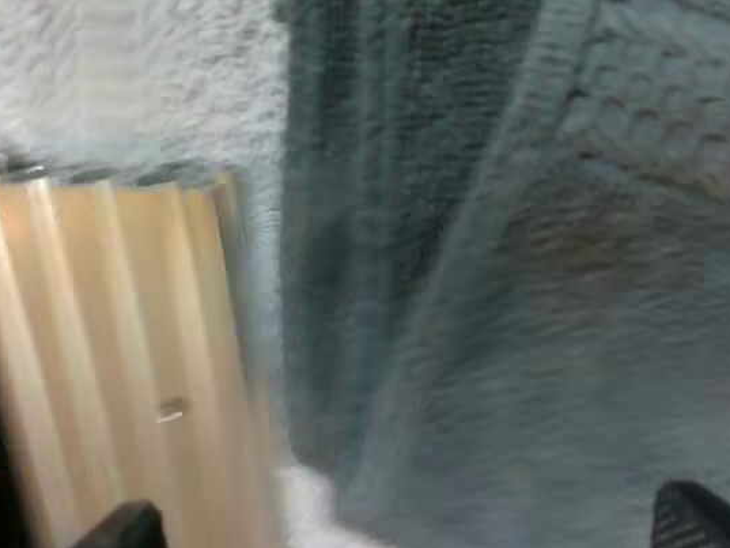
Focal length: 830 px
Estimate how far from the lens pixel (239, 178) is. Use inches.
7.1 inches from the camera.
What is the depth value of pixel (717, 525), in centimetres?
Maybe 7.8 centimetres.
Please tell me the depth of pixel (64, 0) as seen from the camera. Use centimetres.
Somewhere near 17.9 centimetres.
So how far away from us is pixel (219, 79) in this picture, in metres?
About 0.174 metres from the camera.
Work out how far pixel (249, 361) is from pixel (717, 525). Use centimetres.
That's roughly 13.7 centimetres.
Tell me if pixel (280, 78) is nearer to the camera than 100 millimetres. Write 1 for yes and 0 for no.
0
